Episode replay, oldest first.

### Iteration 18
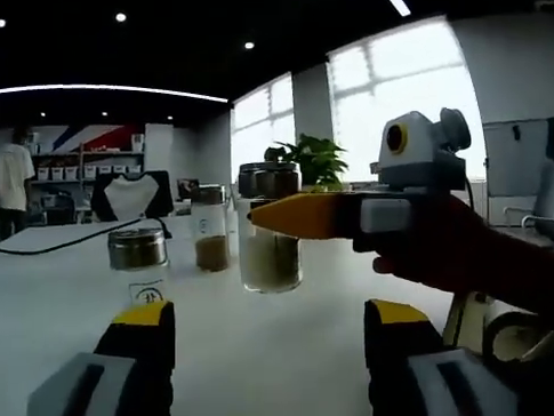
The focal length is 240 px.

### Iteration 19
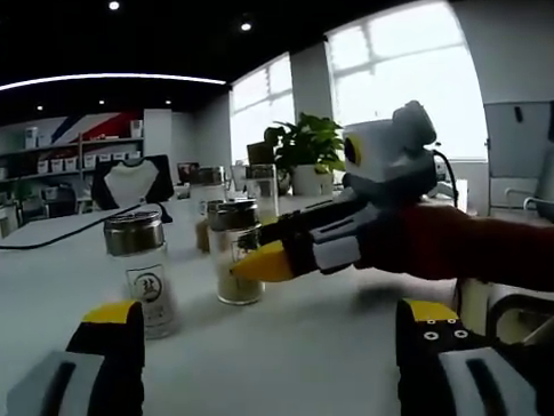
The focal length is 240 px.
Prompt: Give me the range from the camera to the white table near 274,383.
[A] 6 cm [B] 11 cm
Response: [B] 11 cm

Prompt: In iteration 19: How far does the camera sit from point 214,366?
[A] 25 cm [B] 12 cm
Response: [B] 12 cm

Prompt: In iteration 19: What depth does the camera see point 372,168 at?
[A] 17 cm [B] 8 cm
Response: [A] 17 cm

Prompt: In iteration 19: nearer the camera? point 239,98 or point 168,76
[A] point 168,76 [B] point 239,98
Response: [A] point 168,76

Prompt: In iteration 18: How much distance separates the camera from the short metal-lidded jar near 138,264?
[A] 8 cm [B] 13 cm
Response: [B] 13 cm

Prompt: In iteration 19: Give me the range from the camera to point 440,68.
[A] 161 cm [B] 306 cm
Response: [A] 161 cm

